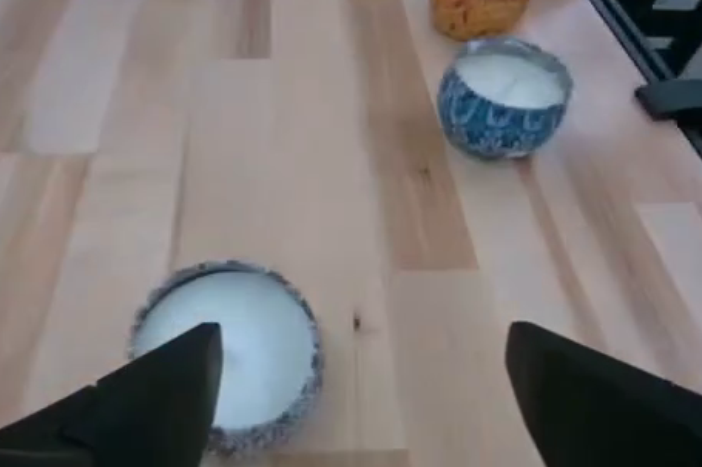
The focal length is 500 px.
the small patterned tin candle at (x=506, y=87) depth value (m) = 0.229
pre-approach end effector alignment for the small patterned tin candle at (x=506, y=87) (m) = 0.074 to the right / 0.053 up
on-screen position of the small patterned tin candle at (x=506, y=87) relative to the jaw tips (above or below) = above
